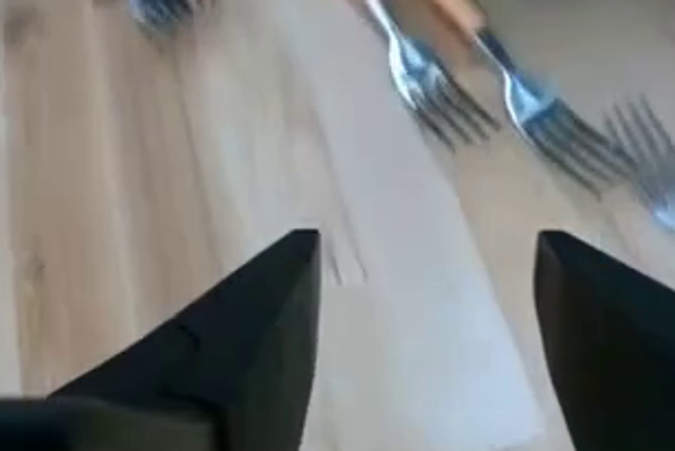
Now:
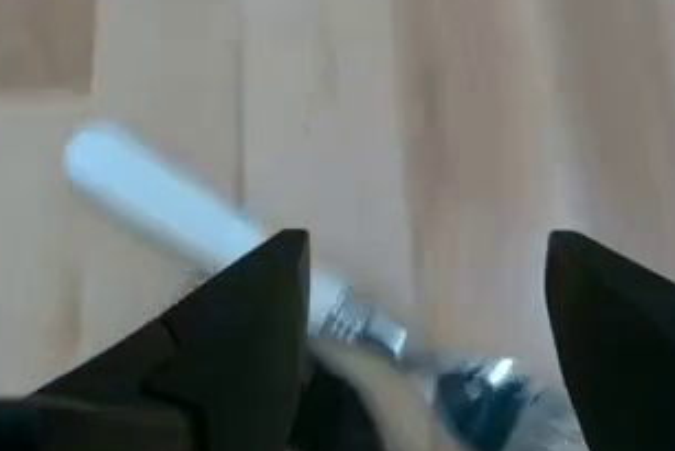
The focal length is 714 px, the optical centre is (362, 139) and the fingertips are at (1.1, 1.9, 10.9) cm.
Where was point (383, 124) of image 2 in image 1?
[2, 310]
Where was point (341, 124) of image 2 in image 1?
out of view
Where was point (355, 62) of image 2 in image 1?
out of view
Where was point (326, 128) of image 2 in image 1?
out of view
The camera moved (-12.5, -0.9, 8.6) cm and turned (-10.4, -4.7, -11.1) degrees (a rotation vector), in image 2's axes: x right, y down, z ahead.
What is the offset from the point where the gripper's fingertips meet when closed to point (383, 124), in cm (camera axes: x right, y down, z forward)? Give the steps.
Match in image 1: (2, 310)
Lens distortion: small
With the camera's turn undone = (2, 310) rotated by (10.4, 4.7, 11.1) degrees = (66, 112)
Disparity in x = 66 - 383 = -317 px
Pixels from centre = 66 - 362 = -296 px
Depth = (focal length * move right - pixels from centre * move ahead) / disparity = (714 * (-12.5) - (-296) * 8.6) / (-317) = (-8925 - (-2545.6)) / (-317) = -6379.4 / (-317) = 20.1 cm
Right of the camera = (x - centre x) * depth / focal length = (383 - 362) * 20.1 / 714 = 0.6 cm
Down from the camera = (y - centre y) * depth / focal length = (124 - 139) * 20.1 / 714 = -0.4 cm
From the fingertips = (right, down, depth) - fingertips = (0.6, -0.4, 20.1) - (1.1, 1.9, 10.9) = (-0.5, -2.3, 9.2) cm
Would the fingertips close on that exact spot? no
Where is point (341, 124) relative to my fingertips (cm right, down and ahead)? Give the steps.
Match in image 1: out of view, so can't triangulate
Depth: about 19.8 cm
Right of the camera = (x - centre x) * depth / focal length = (341 - 362) * 19.8 / 714 = -0.6 cm
Down from the camera = (y - centre y) * depth / focal length = (124 - 139) * 19.8 / 714 = -0.4 cm
From the fingertips = (right, down, depth) - fingertips = (-0.6, -0.4, 19.8) - (1.1, 1.9, 10.9) = (-1.7, -2.3, 8.9) cm
Would the fingertips close on that exact spot? no
